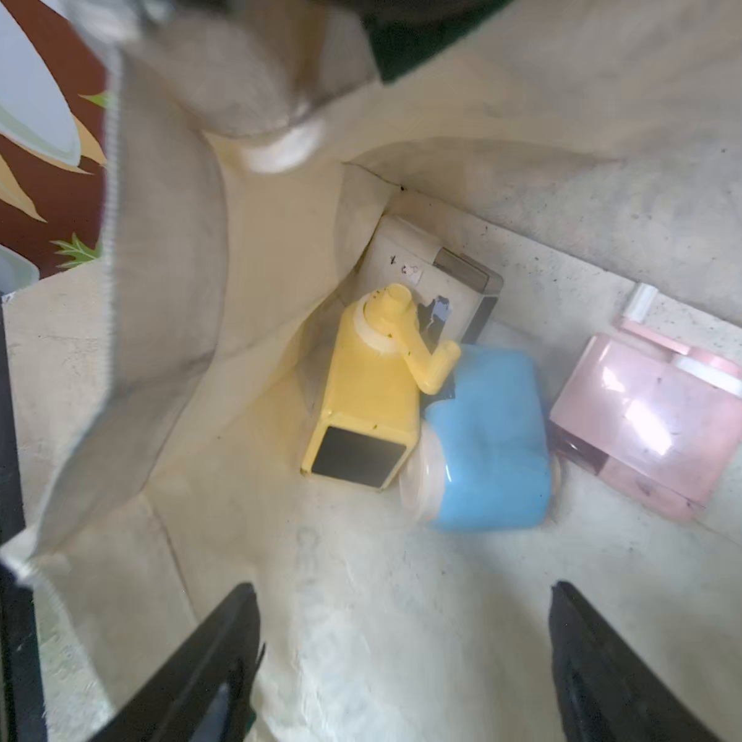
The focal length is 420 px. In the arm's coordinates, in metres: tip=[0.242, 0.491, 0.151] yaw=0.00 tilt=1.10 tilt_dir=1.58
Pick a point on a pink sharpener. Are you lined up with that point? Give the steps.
Pink sharpener: at (653, 415)
Where the gripper would land if lowered vertically: (404, 654)
Gap right in the picture ≈ 0.118 m
Gap up in the picture ≈ 0.088 m
Picture right, in the arm's axes = (cos(yaw), sin(yaw)) = (cos(0.00), sin(0.00)) = (1.000, 0.000)
Picture up, in the arm's axes = (-sin(yaw), cos(yaw)) = (0.000, 1.000)
Move = gap right · picture right + gap up · picture up = 0.118 · (1.000, 0.000) + 0.088 · (0.000, 1.000) = (0.118, 0.088) m
Target = tip + move = (0.242, 0.491) + (0.118, 0.088) = (0.360, 0.579) m
Distance to move = √(0.118² + 0.088²) = 0.147 m
Lined up (within 0.02 m)? 0.147 ≥ 0.02, so no
